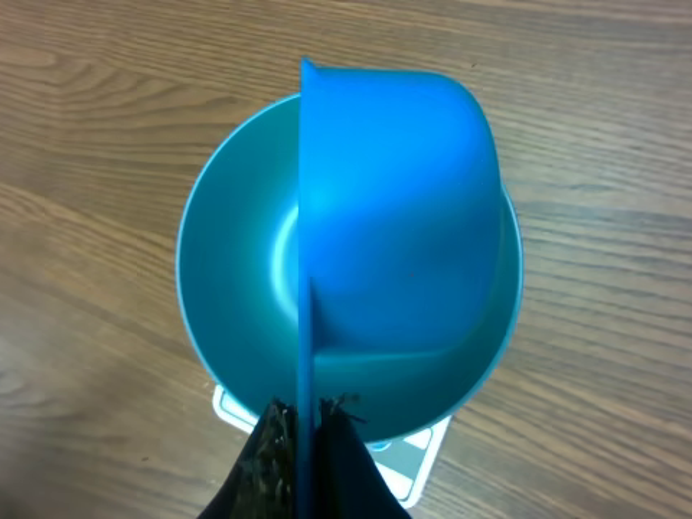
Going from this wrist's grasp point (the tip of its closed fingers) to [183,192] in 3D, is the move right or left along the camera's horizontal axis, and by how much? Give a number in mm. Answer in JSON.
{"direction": "left", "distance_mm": 120}

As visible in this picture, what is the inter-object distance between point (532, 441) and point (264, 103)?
0.29 m

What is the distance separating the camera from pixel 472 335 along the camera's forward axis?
22.9cm

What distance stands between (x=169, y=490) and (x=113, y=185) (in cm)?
24.7

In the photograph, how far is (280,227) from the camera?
0.29m

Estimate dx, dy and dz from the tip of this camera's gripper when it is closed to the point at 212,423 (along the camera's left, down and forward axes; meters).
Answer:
(0.094, 0.088, 0.250)

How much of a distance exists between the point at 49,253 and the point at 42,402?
0.13 m

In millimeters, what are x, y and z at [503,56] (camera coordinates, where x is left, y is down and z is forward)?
(-98, -127, 297)

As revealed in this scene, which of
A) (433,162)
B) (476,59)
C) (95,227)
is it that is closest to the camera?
(433,162)

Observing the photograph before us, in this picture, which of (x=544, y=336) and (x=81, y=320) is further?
(x=81, y=320)

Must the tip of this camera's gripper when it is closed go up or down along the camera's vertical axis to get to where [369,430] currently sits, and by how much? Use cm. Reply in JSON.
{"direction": "down", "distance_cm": 4.4}

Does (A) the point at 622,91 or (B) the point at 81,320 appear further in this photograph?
(B) the point at 81,320

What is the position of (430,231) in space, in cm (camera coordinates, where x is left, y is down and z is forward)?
(-1.7, -0.6, 9.9)

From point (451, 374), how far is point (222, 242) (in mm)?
140

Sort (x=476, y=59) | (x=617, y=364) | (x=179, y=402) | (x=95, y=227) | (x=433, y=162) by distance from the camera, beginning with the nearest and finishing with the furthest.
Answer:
(x=433, y=162) < (x=617, y=364) < (x=476, y=59) < (x=179, y=402) < (x=95, y=227)

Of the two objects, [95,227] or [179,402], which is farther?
[95,227]

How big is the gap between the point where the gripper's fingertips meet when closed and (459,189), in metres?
0.06

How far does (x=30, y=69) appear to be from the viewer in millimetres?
398

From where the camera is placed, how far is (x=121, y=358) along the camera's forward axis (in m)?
0.37

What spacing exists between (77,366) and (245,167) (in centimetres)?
25.6

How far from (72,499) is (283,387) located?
0.27 meters

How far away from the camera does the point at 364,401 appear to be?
0.24 m

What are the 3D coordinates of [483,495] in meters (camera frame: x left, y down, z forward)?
(-0.086, 0.147, 0.296)

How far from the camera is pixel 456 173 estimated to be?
0.10 metres

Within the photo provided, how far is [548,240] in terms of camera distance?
28.9 cm

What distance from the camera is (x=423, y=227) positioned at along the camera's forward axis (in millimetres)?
98

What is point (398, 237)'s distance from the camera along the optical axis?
9.8 centimetres
